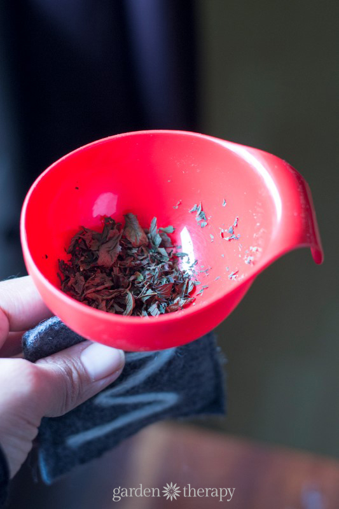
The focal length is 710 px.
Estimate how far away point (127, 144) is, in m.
0.272
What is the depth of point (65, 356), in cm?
27.6
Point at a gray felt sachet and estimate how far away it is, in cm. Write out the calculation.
Position in the image: (125, 396)
Edges: (41, 423), (221, 368)
Size in pixels = √((221 − 41)² + (423 − 368)²) = 188 px
Physical size ≈ 8.4 cm
Depth = focal length × physical size / size in pixels = 710 × 8.4 / 188 = 31.7 cm
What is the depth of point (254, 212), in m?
0.260
